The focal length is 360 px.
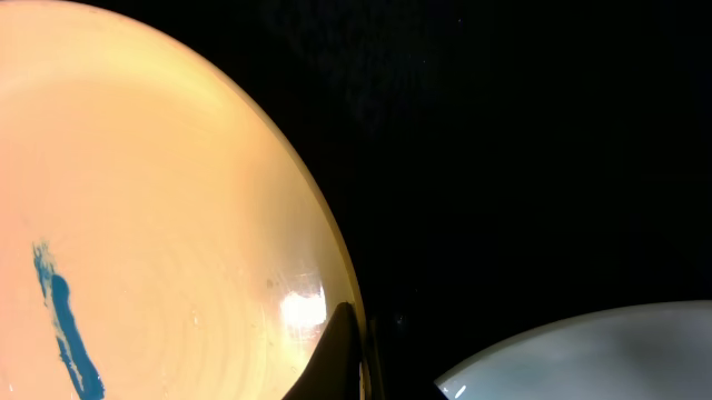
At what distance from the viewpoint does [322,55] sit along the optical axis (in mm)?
101

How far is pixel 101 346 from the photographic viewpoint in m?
0.12

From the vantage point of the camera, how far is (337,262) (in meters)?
0.10

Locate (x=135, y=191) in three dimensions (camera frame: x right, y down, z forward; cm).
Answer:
(-7.1, -0.2, 11.6)

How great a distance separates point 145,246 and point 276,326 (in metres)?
0.05

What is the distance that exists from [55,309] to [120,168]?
5.7cm

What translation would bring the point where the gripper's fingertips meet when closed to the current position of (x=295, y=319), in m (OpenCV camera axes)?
(-0.017, 0.002, 0.014)

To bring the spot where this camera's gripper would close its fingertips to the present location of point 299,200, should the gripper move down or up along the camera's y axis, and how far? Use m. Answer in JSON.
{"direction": "up", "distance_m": 0.034}

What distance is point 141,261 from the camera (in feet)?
0.39

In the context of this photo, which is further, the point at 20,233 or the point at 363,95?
the point at 20,233

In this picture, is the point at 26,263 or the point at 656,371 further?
the point at 26,263

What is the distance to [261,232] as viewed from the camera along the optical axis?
10.8 cm

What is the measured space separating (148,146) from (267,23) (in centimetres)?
5.3

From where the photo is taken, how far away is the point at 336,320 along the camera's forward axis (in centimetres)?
8.2

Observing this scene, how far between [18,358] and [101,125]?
0.304 ft

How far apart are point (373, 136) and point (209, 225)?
2.27 inches

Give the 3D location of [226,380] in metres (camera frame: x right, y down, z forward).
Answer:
(-0.041, 0.059, 0.117)

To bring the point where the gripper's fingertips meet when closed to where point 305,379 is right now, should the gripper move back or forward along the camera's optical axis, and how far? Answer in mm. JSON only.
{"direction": "back", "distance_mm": 32}

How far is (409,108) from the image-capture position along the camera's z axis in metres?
0.10

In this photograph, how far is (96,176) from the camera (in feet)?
0.39

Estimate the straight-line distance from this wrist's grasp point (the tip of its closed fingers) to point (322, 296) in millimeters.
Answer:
14

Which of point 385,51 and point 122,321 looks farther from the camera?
point 122,321

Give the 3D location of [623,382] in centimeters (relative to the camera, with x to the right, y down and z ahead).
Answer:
(6.9, 4.7, 9.2)

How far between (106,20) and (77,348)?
0.360 feet

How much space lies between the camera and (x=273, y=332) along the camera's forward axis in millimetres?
111
